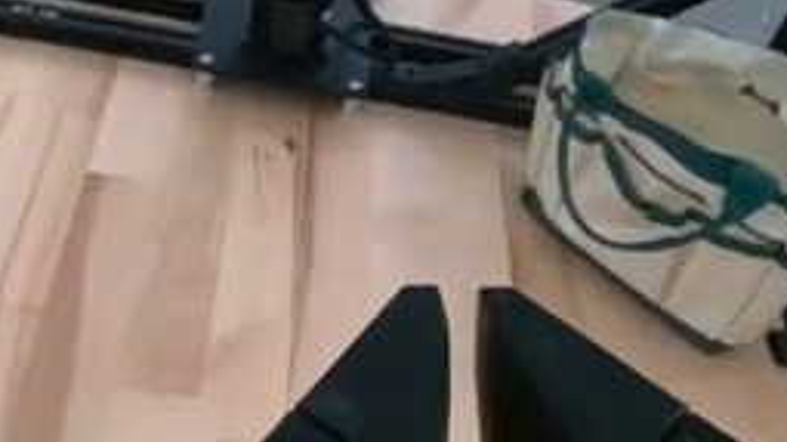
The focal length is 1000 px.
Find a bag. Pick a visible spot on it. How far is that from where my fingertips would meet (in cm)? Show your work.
Where the fingertips would meet: pixel (465, 342), depth ≈ 11.0 cm
Bag: pixel (662, 81), depth ≈ 64.0 cm
Ahead = object depth - fingertip depth = 64.0 - 11.0 = 53.0 cm
Right of the fingertips ≈ 17.5 cm
Down from the fingertips ≈ -7.4 cm
Distance = √(ahead² + right² + down²) = √(53.0² + 17.5² + (-7.4)²) = 56.3 cm
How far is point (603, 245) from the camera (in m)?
0.638
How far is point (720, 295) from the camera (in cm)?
60.2
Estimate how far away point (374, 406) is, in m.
0.076
